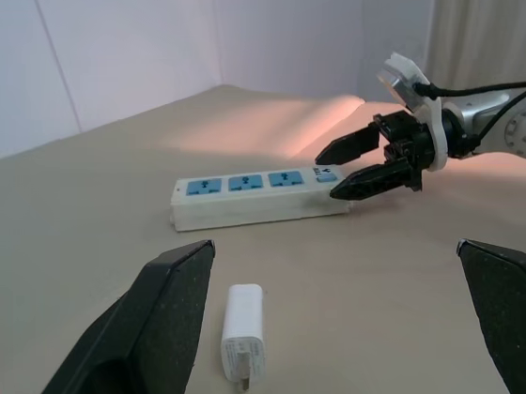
**With the gripper opened to 1 centimetre, will the charger @ 242,346 fit between the fingers? Yes or no?**
no

**Counting whichever dimension is longest, which is bigger, the charger @ 242,346 or the power strip @ 222,201?**
the power strip

